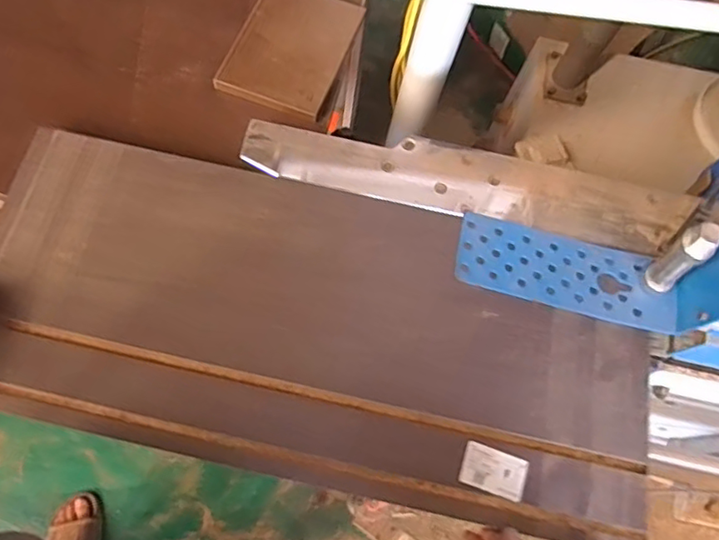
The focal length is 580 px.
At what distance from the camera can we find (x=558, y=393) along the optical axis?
0.61m

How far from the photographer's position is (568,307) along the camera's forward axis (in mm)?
597

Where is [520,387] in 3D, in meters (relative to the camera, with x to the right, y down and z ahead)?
(0.166, 0.120, 0.612)

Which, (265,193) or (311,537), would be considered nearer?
(265,193)

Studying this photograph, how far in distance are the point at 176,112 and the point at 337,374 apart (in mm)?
392

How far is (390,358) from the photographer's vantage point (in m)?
0.61

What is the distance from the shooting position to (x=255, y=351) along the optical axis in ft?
2.05

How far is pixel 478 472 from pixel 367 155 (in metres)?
0.37

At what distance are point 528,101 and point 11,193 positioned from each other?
3.133 feet

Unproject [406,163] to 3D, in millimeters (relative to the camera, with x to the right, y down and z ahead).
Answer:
(55, -127, 684)

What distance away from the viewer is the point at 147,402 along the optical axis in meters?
0.57

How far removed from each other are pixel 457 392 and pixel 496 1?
0.38m

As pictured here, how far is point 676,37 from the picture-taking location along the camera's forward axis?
6.350 ft

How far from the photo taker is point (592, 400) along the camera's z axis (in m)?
0.61

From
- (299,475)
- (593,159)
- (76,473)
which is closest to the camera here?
(299,475)

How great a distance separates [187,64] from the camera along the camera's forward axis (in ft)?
2.45

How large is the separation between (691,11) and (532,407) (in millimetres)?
391

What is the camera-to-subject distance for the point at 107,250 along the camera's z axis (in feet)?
2.02

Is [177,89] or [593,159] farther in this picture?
[593,159]

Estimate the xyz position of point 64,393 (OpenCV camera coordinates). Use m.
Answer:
(-0.296, 0.123, 0.565)

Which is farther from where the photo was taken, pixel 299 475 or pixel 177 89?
pixel 177 89

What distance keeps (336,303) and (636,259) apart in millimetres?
321

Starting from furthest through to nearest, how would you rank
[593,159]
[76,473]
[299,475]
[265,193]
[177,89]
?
[76,473], [593,159], [177,89], [265,193], [299,475]
